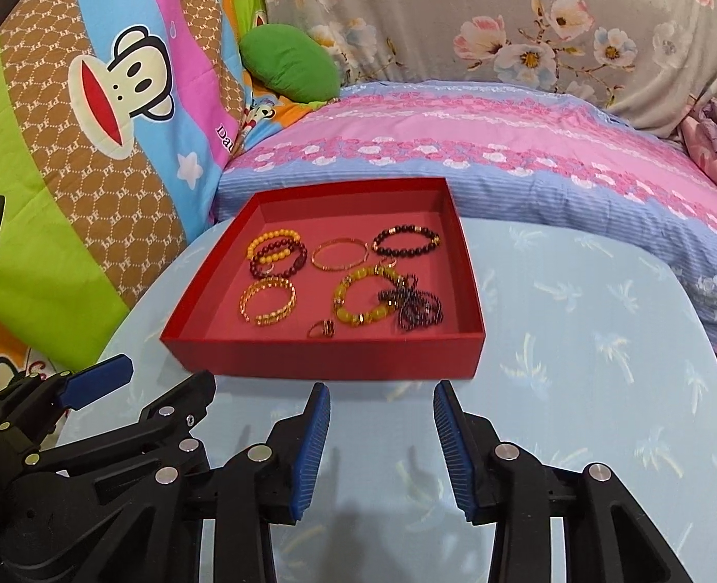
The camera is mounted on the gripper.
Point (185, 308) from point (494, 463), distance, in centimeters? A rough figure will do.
27 centimeters.
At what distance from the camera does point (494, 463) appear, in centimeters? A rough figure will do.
7 centimeters.
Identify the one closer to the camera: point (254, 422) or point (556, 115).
Point (254, 422).
